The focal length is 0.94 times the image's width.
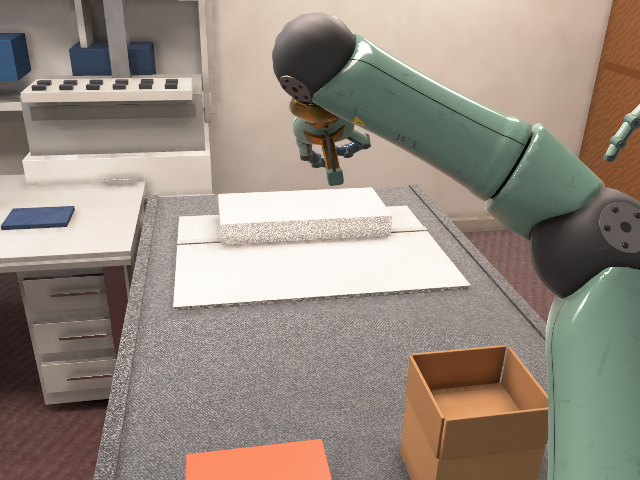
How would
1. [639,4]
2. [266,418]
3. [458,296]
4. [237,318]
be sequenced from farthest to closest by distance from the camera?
[639,4] → [458,296] → [237,318] → [266,418]

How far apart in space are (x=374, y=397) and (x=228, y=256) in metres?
0.798

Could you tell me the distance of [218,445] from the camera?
4.162 feet

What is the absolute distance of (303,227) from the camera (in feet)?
6.890

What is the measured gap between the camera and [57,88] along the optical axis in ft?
7.852

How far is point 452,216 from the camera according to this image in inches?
156.91

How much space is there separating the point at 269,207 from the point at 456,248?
26.80 inches

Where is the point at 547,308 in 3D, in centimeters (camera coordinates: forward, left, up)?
(316.5, -118.7, -35.7)

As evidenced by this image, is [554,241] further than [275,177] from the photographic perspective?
No

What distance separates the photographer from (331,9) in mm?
3290

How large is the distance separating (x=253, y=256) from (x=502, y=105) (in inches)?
91.79

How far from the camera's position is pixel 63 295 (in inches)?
82.54

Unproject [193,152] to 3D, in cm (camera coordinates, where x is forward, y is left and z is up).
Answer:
(263.9, 55.1, 38.1)

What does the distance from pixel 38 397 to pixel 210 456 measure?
1642 mm

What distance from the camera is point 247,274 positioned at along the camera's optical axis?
6.246 feet

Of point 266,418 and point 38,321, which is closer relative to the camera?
point 266,418

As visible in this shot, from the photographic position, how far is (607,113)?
11.986 ft

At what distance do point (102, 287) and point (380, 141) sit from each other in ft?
6.715

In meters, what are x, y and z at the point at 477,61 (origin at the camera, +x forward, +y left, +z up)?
(3.563, -0.925, 1.049)

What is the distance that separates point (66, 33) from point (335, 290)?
6.822 ft

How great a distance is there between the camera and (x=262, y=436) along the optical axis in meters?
1.295

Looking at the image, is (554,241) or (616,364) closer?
(616,364)

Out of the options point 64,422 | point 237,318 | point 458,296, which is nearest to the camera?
point 237,318
